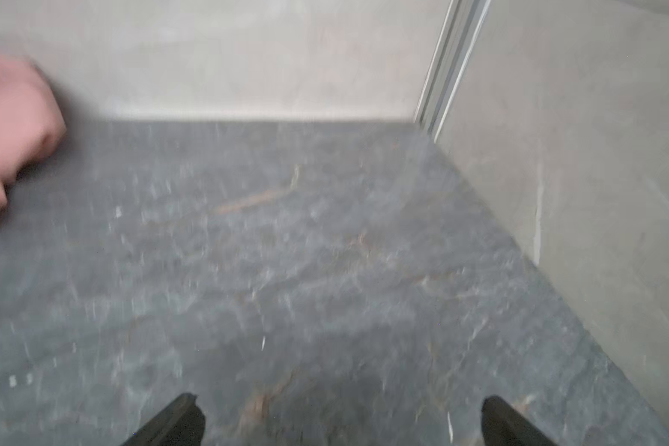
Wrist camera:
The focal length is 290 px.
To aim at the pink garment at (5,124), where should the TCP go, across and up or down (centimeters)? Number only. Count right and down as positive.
-27.0, -6.3
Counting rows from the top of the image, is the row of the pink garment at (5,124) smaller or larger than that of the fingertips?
smaller
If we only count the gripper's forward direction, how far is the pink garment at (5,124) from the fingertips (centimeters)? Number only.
19.1
